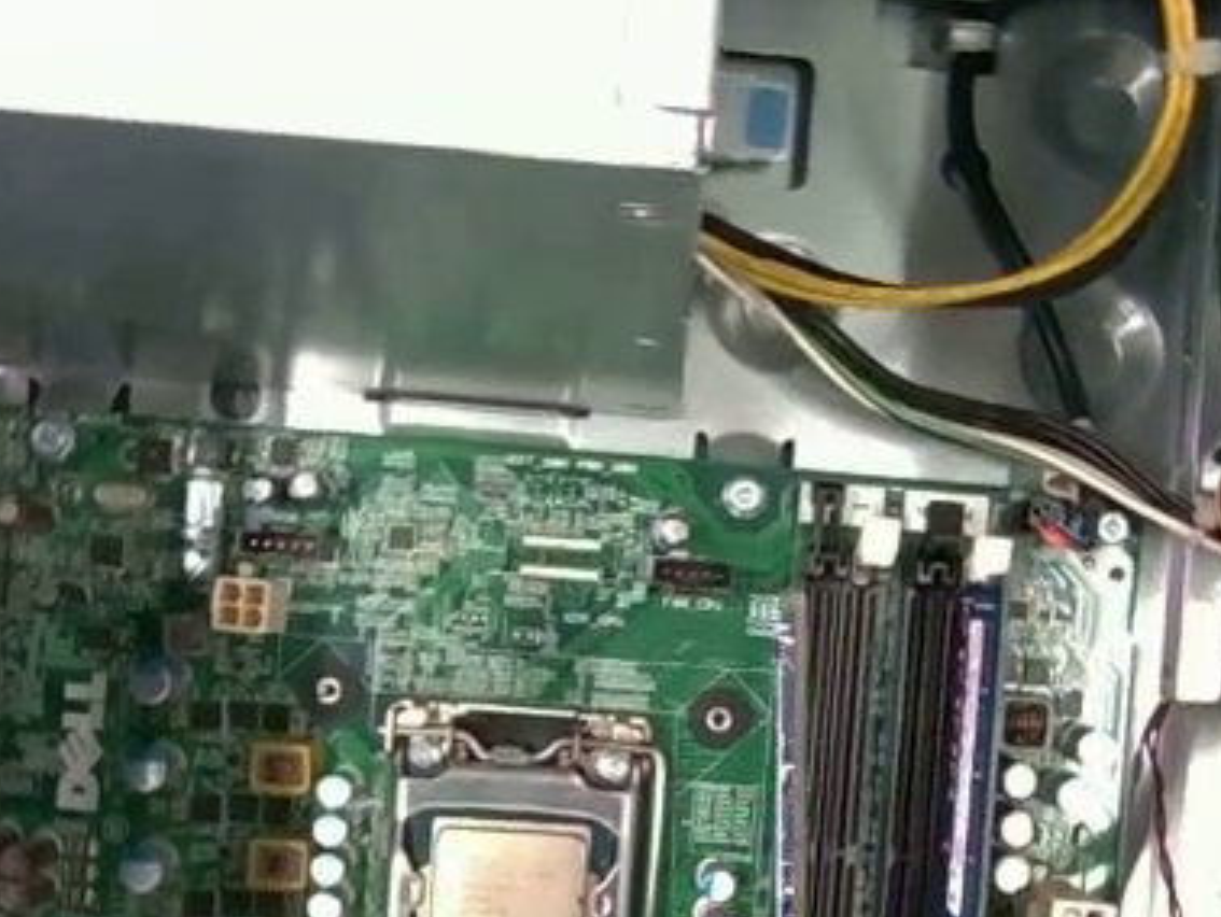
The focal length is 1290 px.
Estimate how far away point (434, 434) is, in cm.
25.1
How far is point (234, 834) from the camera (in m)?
0.246
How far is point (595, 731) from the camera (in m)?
0.247
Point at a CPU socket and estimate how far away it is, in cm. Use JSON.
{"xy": [524, 812], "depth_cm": 24.4}
